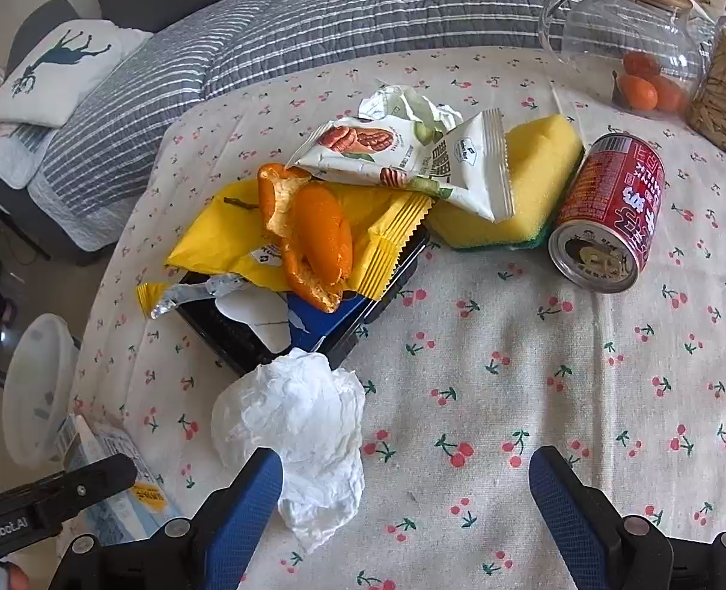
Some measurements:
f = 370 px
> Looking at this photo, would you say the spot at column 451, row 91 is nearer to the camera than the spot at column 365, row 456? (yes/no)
no
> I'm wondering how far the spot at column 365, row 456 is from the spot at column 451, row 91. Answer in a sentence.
My estimate is 298 mm.
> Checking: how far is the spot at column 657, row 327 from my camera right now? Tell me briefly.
151 mm, roughly.
